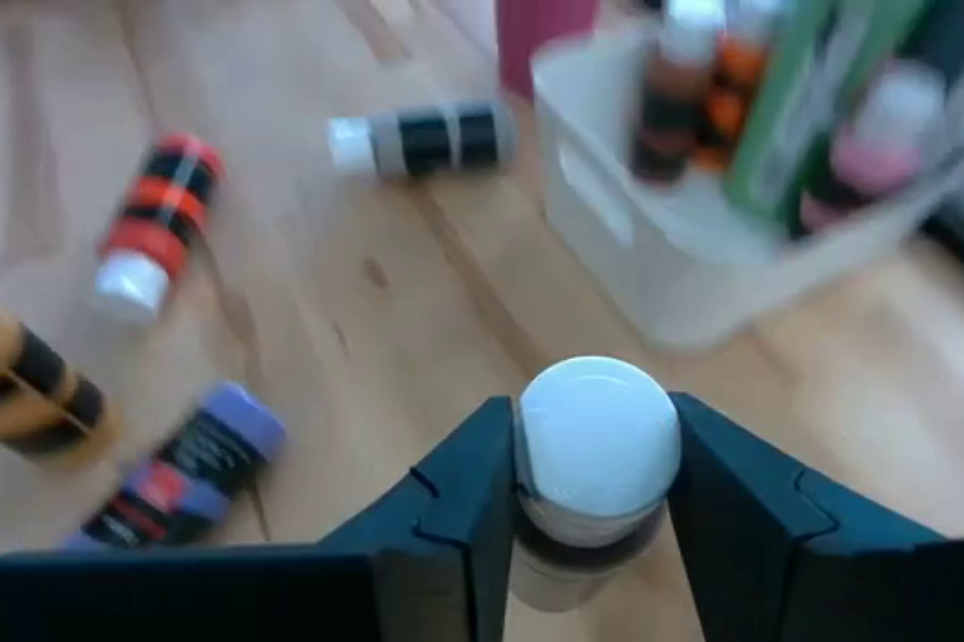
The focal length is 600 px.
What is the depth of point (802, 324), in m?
0.294
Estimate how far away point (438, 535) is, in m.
0.060
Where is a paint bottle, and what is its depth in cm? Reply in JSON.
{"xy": [169, 503], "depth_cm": 19.9}
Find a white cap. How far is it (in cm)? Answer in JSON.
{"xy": [132, 280], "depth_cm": 25.8}
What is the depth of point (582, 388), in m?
0.095
